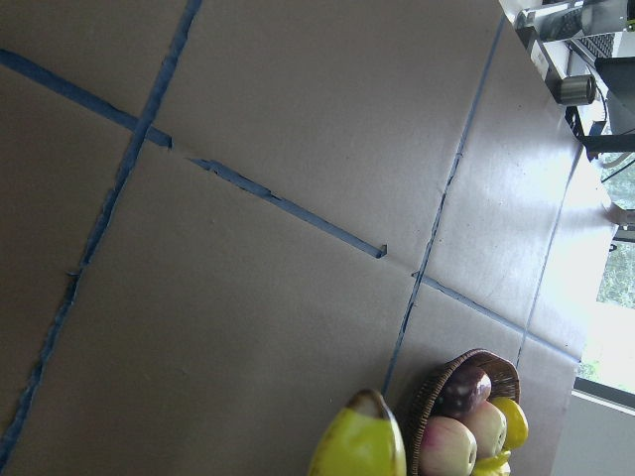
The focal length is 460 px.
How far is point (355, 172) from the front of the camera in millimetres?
488

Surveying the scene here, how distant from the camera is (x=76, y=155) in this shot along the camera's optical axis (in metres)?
0.301

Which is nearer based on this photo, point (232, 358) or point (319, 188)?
point (232, 358)

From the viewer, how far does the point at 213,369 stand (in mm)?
397

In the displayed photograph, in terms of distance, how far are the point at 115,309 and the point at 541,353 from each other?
2.892 feet

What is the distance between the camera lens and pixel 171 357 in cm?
36.8

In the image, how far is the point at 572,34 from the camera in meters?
0.835

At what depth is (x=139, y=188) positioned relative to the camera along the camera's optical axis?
332 mm

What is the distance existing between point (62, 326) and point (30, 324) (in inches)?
0.75

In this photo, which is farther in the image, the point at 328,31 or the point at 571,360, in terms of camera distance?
the point at 571,360

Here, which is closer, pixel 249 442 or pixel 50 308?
pixel 50 308

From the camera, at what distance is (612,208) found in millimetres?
1153

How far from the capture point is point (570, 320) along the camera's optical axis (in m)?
1.048

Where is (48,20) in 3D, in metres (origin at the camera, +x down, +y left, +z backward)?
(-0.134, 0.164, -0.279)

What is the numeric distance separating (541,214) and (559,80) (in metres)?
0.278

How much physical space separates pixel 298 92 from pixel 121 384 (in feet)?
0.931

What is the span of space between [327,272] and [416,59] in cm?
26.8

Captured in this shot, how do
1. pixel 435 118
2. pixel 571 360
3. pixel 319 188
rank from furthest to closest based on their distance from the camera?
pixel 571 360 → pixel 435 118 → pixel 319 188

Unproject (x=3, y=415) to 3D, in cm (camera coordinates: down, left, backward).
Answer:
(11.1, 19.9, -29.1)

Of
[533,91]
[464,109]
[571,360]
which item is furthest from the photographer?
[571,360]

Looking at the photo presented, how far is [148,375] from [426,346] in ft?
1.291

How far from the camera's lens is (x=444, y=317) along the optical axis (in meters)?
0.654

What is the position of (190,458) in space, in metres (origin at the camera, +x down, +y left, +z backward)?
(0.186, 0.108, -0.393)
